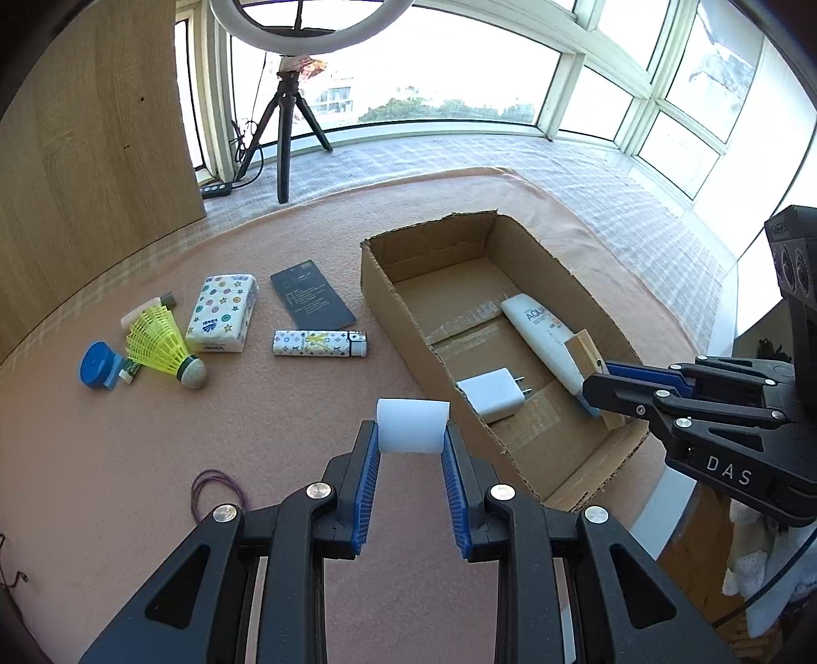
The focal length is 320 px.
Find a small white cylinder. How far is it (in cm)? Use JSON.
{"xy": [409, 425], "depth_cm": 11.9}
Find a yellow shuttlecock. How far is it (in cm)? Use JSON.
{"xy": [157, 347], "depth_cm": 19.8}
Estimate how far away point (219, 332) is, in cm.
22.8
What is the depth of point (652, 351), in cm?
32.8
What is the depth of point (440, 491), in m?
0.215
